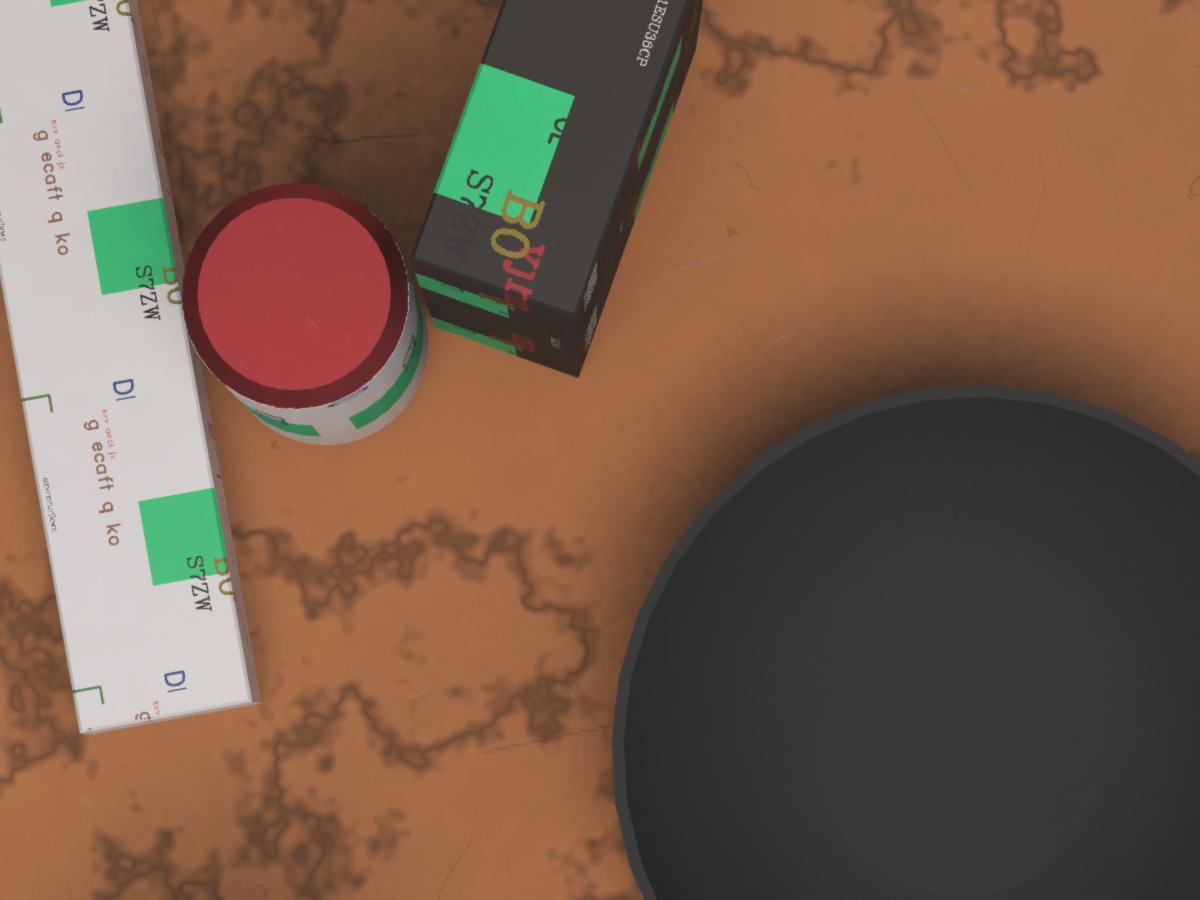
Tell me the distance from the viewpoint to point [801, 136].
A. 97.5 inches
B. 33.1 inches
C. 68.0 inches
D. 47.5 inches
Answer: D. 47.5 inches
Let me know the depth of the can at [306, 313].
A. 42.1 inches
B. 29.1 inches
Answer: A. 42.1 inches
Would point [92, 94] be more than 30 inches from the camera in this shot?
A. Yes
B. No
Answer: A. Yes
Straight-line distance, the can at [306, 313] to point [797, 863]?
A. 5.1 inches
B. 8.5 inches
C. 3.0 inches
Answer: B. 8.5 inches
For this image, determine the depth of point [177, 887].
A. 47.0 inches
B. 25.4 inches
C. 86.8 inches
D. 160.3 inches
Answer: A. 47.0 inches
